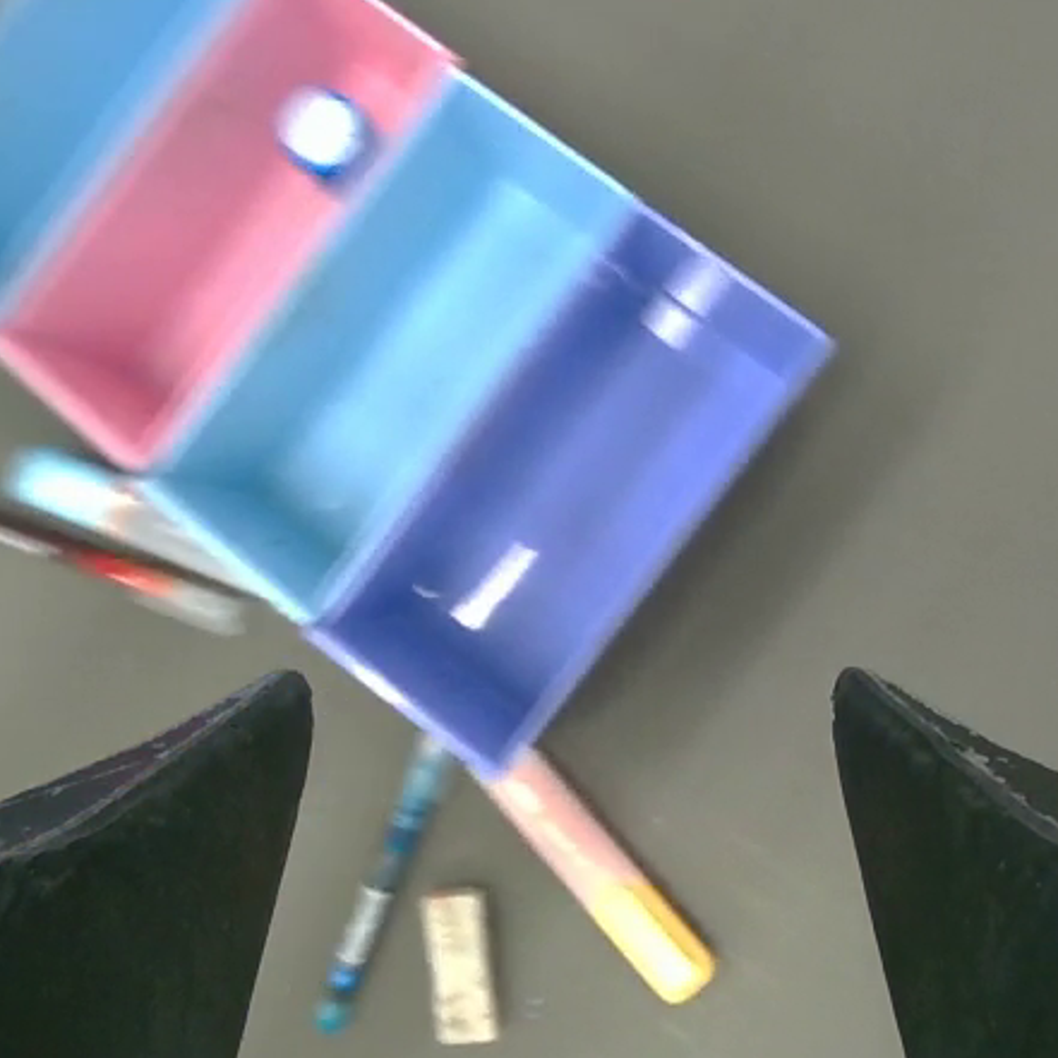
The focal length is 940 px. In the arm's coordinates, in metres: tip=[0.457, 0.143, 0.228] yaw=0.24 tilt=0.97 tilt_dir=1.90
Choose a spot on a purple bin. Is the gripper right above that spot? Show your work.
Purple bin: at (624, 425)
Where the gripper would land: (645, 671)
Offset right in the image ~ -0.007 m
Offset up in the image ~ 0.091 m
Image right, in the arm's axes = (cos(yaw), sin(yaw)) = (cos(0.24), sin(0.24)) = (0.971, 0.238)
Image up, in the arm's axes = (-sin(yaw), cos(yaw)) = (-0.238, 0.971)
Move = offset right * image right + offset up * image up = -0.007 * (0.971, 0.238) + 0.091 * (-0.238, 0.971) = (-0.028, 0.087) m
New position = tip + move = (0.457, 0.143) + (-0.028, 0.087) = (0.429, 0.230) m
Distance to move = sqrt((-0.028)**2 + 0.087**2) = 0.091 m
Lined up (within 0.02 m)? 0.091 >= 0.02, so no
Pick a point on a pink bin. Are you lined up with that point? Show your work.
Pink bin: at (128, 325)
Where the gripper would land: (645, 671)
Offset right in the image ~ -0.197 m
Offset up in the image ~ 0.130 m
Image right, in the arm's axes = (cos(yaw), sin(yaw)) = (cos(0.24), sin(0.24)) = (0.971, 0.238)
Image up, in the arm's axes = (-sin(yaw), cos(yaw)) = (-0.238, 0.971)
Move = offset right * image right + offset up * image up = -0.197 * (0.971, 0.238) + 0.130 * (-0.238, 0.971) = (-0.222, 0.079) m
New position = tip + move = (0.457, 0.143) + (-0.222, 0.079) = (0.235, 0.222) m
Distance to move = sqrt((-0.222)**2 + 0.079**2) = 0.236 m
Lined up (within 0.02 m)? 0.236 >= 0.02, so no
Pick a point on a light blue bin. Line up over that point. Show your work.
Light blue bin: at (485, 224)
Where the gripper would land: (645, 671)
Offset right in the image ~ -0.062 m
Offset up in the image ~ 0.171 m
Image right, in the arm's axes = (cos(yaw), sin(yaw)) = (cos(0.24), sin(0.24)) = (0.971, 0.238)
Image up, in the arm's axes = (-sin(yaw), cos(yaw)) = (-0.238, 0.971)
Move = offset right * image right + offset up * image up = -0.062 * (0.971, 0.238) + 0.171 * (-0.238, 0.971) = (-0.101, 0.151) m
New position = tip + move = (0.457, 0.143) + (-0.101, 0.151) = (0.356, 0.294) m
Distance to move = sqrt((-0.101)**2 + 0.151**2) = 0.182 m
Lined up already (within 0.02 m)? 0.182 >= 0.02, so no
